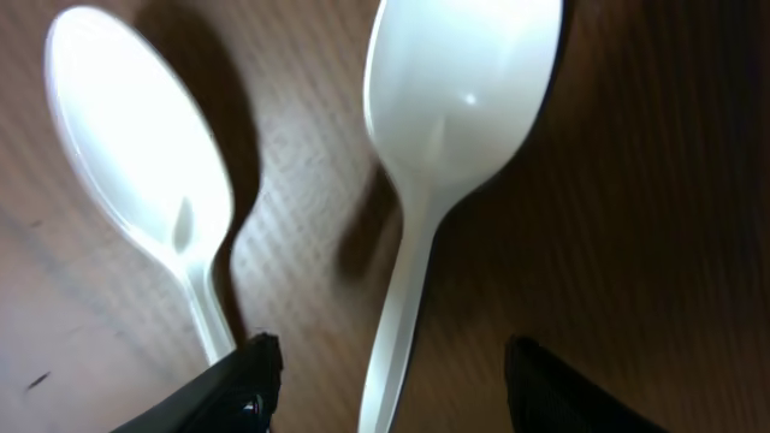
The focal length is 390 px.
What lateral and vertical jog brings the TCP onto the line toward the white spoon at column 135, row 134? In mm, please. Answer: Left: 62 mm, up: 48 mm.
What's the range from the camera to the white spoon at column 135, row 134? In mm, please. Answer: 96 mm.
